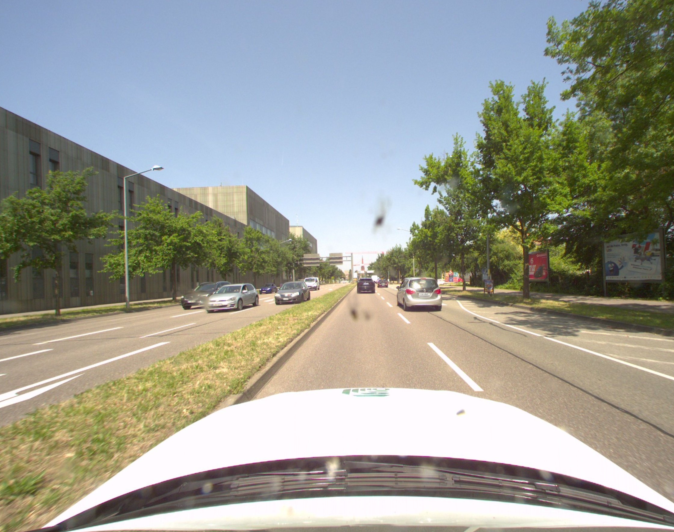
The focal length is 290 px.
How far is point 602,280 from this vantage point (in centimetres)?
1846

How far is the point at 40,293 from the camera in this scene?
23.5 metres

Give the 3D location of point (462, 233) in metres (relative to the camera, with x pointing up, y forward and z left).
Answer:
(2.65, 23.20, -10.33)

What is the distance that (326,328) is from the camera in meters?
8.93

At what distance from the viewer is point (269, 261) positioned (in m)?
59.5

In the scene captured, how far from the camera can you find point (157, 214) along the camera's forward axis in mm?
27214

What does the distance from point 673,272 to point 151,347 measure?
22.1 m

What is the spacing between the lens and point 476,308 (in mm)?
13658

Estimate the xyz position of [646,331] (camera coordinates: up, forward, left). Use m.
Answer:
(-1.72, 7.03, -8.27)

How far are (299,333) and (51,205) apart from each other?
1906 cm

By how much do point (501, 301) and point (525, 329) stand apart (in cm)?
869

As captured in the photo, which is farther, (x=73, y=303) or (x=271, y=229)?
(x=271, y=229)

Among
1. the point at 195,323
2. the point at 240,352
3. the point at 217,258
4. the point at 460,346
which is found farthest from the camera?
the point at 217,258

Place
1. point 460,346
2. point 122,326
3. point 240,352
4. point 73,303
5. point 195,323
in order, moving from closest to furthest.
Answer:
point 240,352, point 460,346, point 195,323, point 122,326, point 73,303

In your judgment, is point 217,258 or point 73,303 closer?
point 73,303

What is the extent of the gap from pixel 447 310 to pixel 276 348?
387 inches

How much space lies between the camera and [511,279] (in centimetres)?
3164

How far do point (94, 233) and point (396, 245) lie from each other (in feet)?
207

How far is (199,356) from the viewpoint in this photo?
5.12 metres

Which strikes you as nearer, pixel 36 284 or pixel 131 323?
pixel 131 323

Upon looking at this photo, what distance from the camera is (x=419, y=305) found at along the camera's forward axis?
482 inches

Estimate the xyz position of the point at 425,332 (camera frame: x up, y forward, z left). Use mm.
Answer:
(-1817, 7835, -2479)

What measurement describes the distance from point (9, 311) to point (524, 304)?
105 ft
